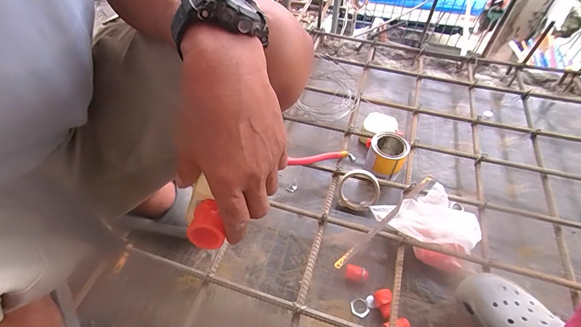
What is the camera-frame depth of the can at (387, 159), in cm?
69.7
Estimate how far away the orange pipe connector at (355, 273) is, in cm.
57.9
